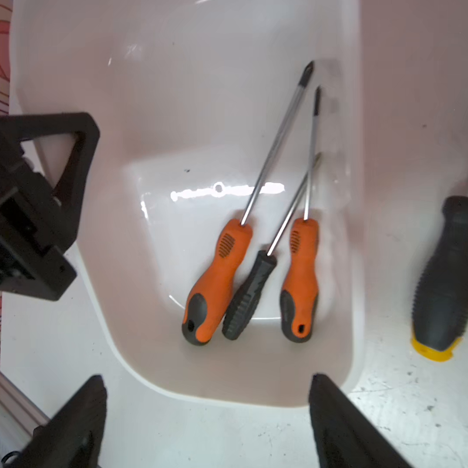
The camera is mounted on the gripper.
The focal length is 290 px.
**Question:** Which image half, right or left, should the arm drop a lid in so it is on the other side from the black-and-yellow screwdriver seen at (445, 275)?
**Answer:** Left

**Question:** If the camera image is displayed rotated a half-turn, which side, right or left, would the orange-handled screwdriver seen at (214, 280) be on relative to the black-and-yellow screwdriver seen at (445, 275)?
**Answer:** Right

